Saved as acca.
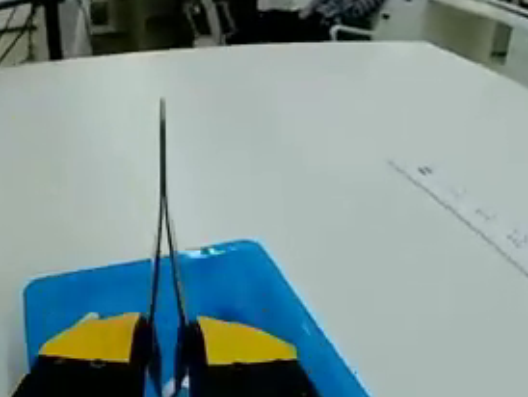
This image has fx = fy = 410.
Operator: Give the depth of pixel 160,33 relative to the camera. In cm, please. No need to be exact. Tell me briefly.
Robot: Pixel 160,33 has a depth from the camera of 262 centimeters.
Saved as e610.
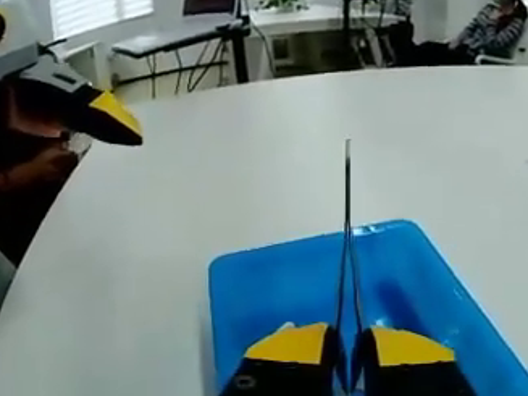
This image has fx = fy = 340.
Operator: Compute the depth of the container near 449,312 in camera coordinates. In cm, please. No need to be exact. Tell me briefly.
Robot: Along the camera's viewing axis, the container near 449,312 is 15 centimeters out.
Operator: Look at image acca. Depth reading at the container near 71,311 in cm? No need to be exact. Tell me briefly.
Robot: The distance between the lens and the container near 71,311 is 18 centimeters.
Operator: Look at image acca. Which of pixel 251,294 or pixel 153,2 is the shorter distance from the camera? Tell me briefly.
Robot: Of pixel 251,294 and pixel 153,2, the lower depth value goes to pixel 251,294.
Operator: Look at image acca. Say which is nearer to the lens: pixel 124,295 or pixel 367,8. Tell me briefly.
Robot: Comparing pixel 124,295 with pixel 367,8, the nearer to the camera is pixel 124,295.
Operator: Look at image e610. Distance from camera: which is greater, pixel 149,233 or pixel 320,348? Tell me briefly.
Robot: Looking at pixel 149,233 and pixel 320,348, the one further back is pixel 149,233.
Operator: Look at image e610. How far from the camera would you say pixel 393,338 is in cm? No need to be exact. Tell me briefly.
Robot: Pixel 393,338 lies at roughly 9 centimeters from the camera.
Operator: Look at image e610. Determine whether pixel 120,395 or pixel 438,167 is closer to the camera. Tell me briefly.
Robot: Pixel 120,395 and pixel 438,167 differ in depth, and the closer of them is pixel 120,395.
